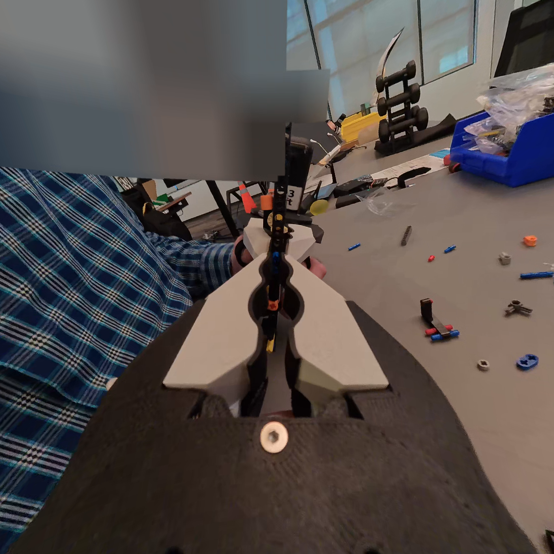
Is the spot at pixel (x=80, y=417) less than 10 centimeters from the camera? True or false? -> False.
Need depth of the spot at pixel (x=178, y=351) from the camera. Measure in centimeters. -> 7.2 centimeters.
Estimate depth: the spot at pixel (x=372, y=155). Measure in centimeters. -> 116.5 centimeters.
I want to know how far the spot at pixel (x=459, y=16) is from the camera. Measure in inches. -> 134.9 inches.
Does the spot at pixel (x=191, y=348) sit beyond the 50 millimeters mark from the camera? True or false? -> True.
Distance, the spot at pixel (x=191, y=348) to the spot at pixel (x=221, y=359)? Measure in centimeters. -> 1.1 centimeters.
